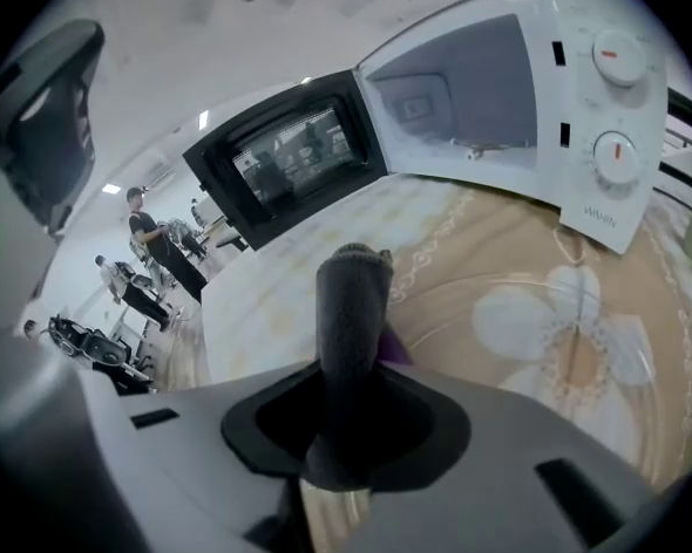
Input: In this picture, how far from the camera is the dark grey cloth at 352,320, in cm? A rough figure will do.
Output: 8 centimeters.
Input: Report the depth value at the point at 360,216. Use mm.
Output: About 294 millimeters.
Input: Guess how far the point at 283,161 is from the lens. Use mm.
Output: Its depth is about 300 millimeters.
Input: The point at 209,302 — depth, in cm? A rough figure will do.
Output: 31 centimeters or so.
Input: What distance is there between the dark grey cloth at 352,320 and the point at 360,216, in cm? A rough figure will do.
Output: Around 25 centimeters.
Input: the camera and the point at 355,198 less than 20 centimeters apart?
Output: No.
